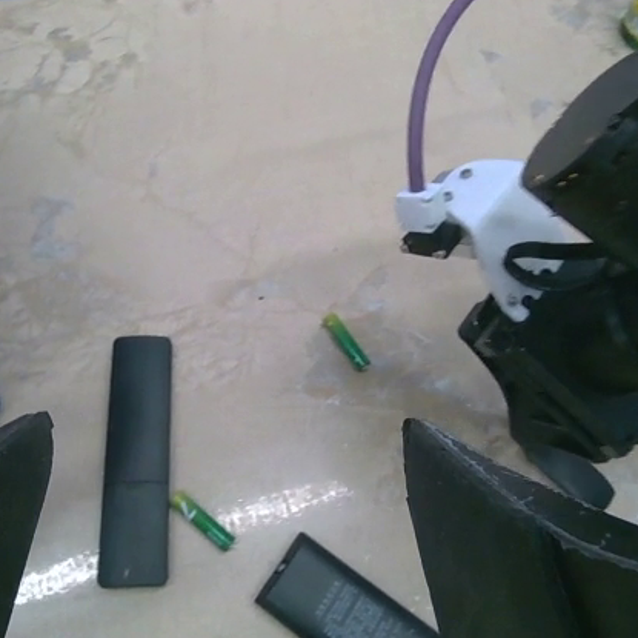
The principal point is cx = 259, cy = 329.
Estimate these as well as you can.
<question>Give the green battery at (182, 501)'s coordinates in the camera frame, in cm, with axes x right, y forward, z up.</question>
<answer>(-4.4, 34.4, -9.9)</answer>
